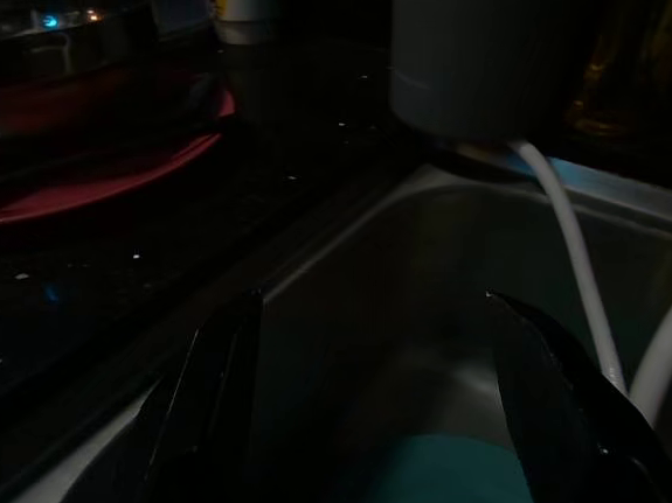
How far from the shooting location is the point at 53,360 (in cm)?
17.4

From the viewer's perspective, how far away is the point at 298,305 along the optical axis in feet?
0.891

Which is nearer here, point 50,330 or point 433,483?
point 50,330

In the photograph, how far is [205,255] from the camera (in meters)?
0.222

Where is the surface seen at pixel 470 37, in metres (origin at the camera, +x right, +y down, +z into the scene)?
(0.079, -0.126, 0.272)

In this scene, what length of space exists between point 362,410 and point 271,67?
0.309 metres

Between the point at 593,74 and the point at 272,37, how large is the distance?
1.053ft

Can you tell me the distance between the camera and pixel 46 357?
17.4cm

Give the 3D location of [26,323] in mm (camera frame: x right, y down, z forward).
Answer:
(-123, 29, 187)

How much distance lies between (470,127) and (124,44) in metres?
0.217

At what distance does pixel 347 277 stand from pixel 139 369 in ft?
0.461

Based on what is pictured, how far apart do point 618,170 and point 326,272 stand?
216 mm

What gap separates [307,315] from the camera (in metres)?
0.282

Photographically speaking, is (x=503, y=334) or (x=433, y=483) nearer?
(x=503, y=334)

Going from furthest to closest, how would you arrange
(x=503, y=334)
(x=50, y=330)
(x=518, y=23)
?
1. (x=518, y=23)
2. (x=50, y=330)
3. (x=503, y=334)

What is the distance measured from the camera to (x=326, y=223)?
28.2 cm

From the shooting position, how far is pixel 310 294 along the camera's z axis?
10.94 inches

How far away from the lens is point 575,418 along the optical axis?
0.072 metres

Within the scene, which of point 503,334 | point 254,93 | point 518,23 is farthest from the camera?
point 254,93

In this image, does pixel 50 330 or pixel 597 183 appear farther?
pixel 597 183

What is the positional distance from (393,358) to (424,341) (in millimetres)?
30

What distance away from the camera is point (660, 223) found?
306 millimetres

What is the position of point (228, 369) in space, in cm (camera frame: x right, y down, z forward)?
(-1.8, 2.0, 8.0)
